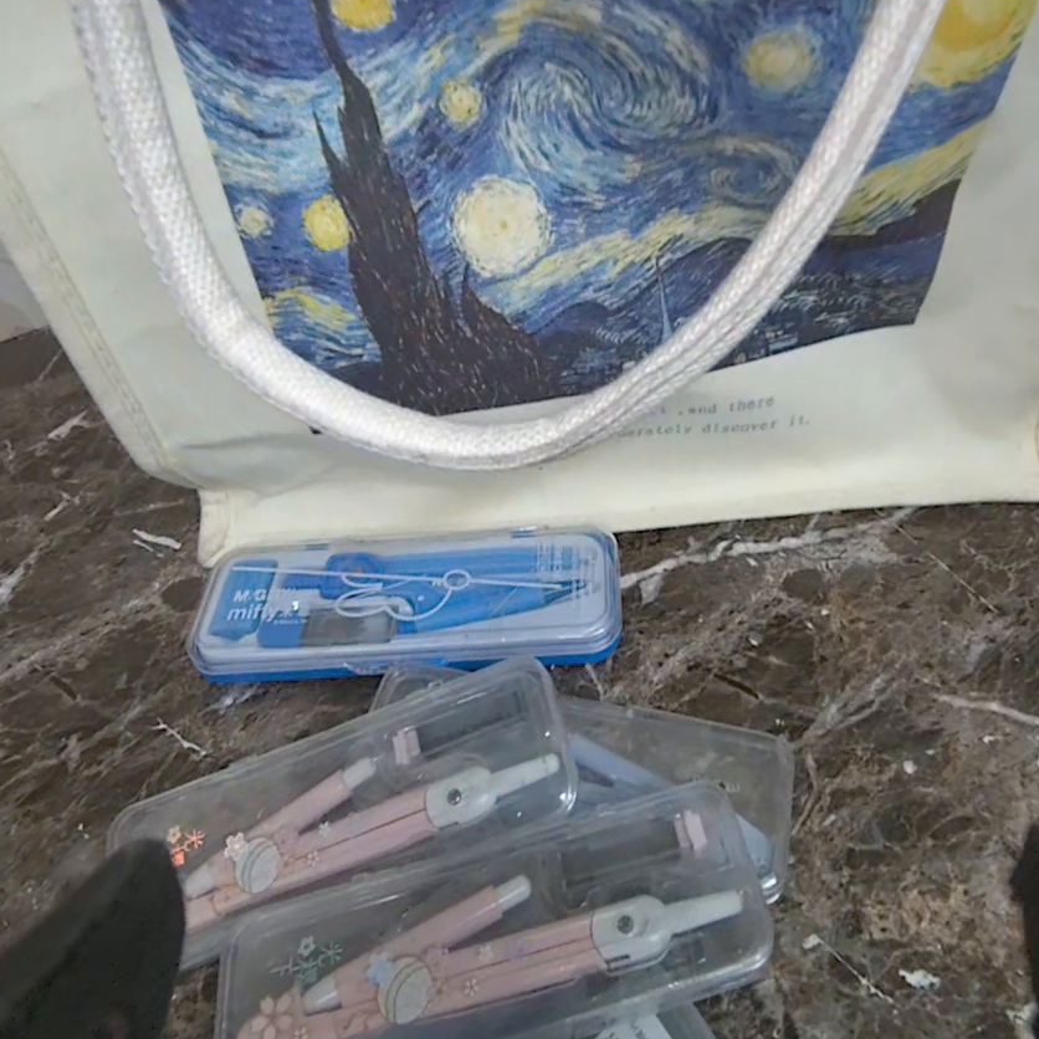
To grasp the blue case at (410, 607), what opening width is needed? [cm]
4.6 centimetres
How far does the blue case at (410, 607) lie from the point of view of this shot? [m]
0.308 metres
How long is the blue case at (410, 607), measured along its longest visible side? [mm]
158 millimetres
